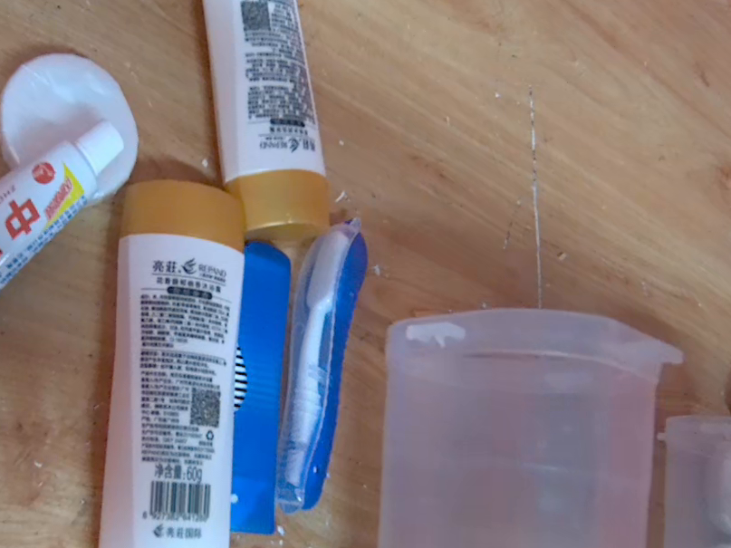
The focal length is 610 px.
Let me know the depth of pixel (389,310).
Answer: 273 mm
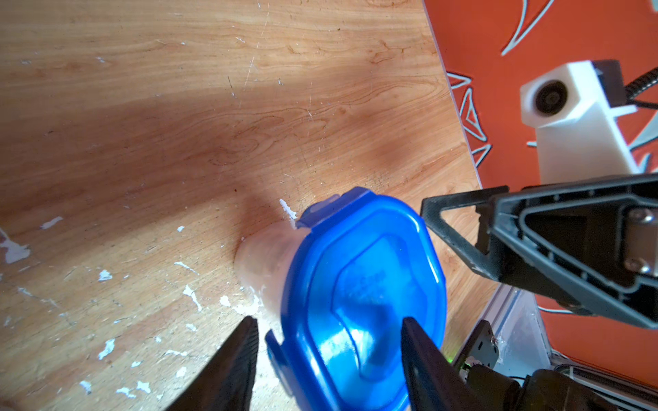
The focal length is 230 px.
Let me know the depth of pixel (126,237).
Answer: 163 mm
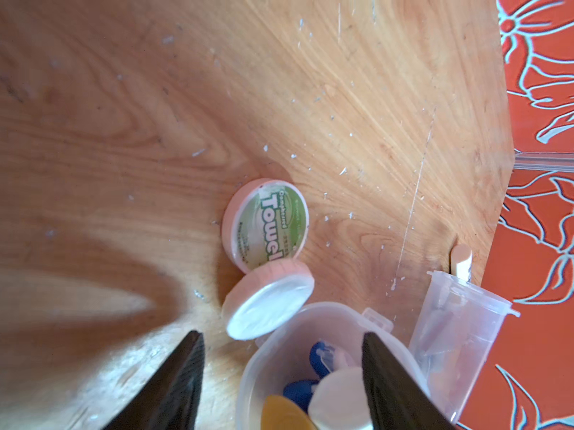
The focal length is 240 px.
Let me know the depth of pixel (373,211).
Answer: 195 mm
